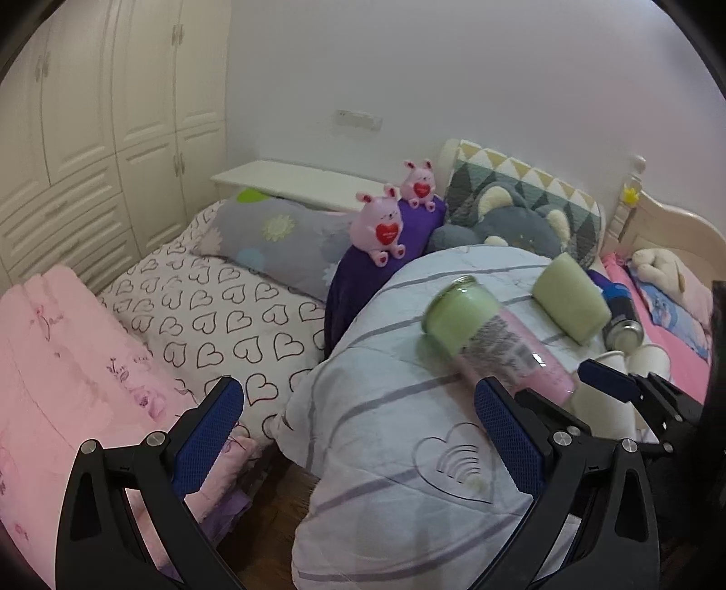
Camera-to-surface at (470, 526) range? around 127 millimeters
The surface at (339, 95) is it farther from camera than the surface at (199, 401)? yes
Would you say the surface at (398, 111) is behind the surface at (374, 283), depth-wise, from the camera's view? yes
Quick check: how far is the surface at (339, 95) from the surface at (374, 283)? around 1067 millimeters
I want the one farther from the camera, the surface at (536, 352) or the surface at (398, 287). the surface at (398, 287)
How distant is the surface at (470, 526) from the surface at (398, 287)? around 248 millimeters
Distance from the surface at (199, 401) to the surface at (398, 111)? around 1302 millimeters
